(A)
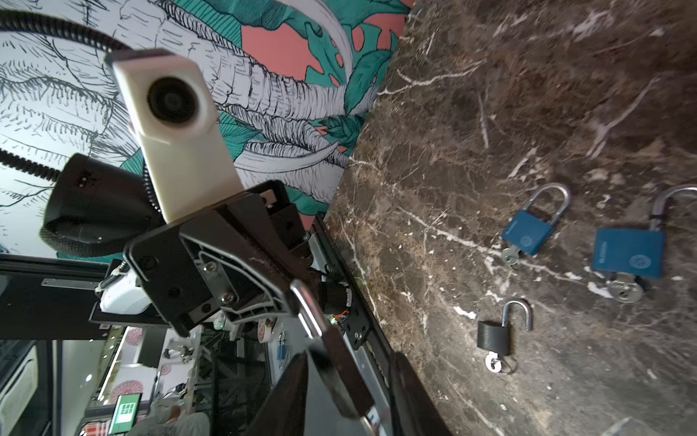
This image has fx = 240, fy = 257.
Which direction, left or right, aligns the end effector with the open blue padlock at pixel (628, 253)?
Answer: right
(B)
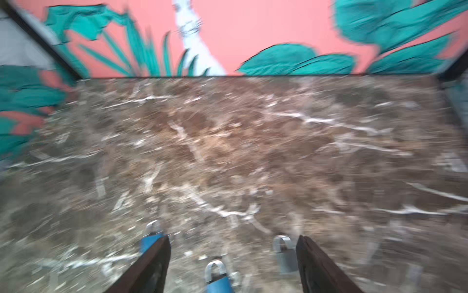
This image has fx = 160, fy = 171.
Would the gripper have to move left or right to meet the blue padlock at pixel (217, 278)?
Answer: left
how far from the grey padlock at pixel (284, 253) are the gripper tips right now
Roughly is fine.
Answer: approximately 0.22 m
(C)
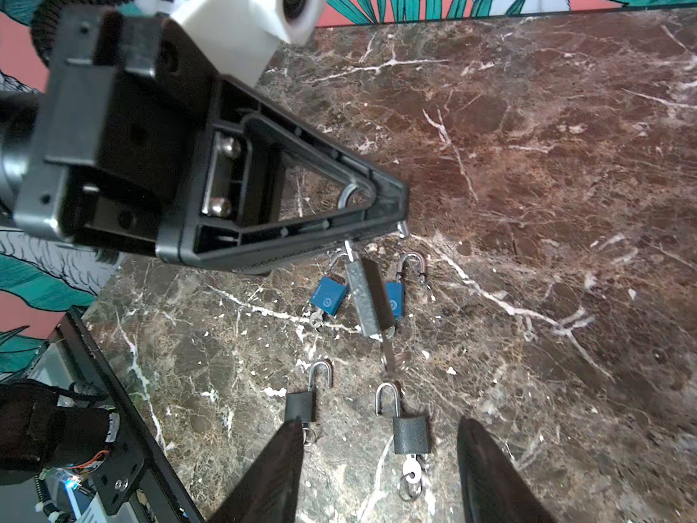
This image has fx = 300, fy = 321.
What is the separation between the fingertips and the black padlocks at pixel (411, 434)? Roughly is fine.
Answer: approximately 0.20 m
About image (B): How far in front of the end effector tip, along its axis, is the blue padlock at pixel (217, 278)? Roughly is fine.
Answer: approximately 0.09 m
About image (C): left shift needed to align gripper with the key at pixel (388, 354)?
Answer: nope
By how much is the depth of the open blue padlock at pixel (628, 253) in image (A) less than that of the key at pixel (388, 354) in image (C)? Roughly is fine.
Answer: 0.11 m
